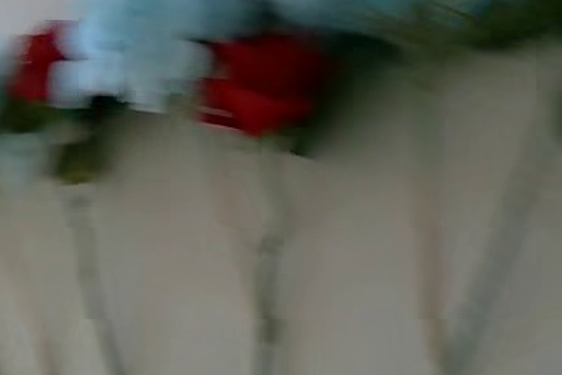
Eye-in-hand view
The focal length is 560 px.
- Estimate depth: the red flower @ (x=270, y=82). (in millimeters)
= 332
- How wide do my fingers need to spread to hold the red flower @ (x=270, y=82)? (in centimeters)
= 5.9
